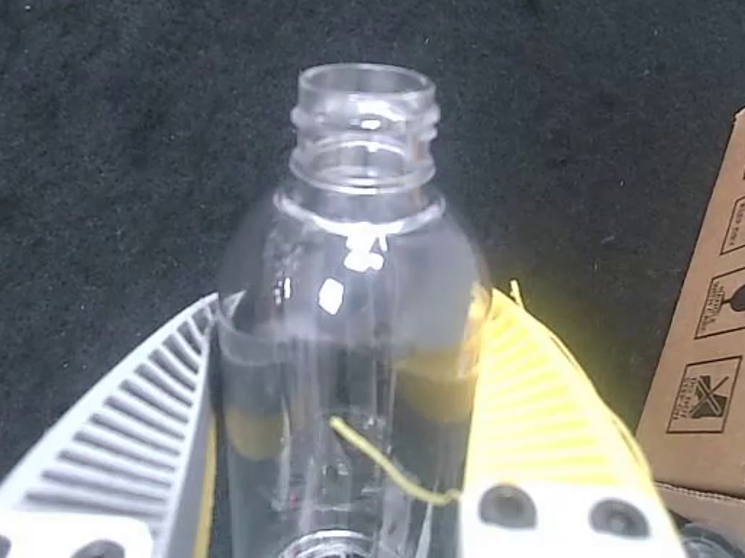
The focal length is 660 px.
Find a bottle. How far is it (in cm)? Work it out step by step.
Location: (354, 286)
Edge pixels: (219, 316), (486, 316)
Size in pixels = 486 - 219 = 267 px
Real size: about 4.4 cm
Depth = focal length * real size / size in pixels = 660 * 4.4 / 267 = 10.9 cm
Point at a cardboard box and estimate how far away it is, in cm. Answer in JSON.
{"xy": [731, 425], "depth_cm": 18.1}
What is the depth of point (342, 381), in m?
0.099
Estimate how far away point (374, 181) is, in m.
0.103
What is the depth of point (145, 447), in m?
0.090
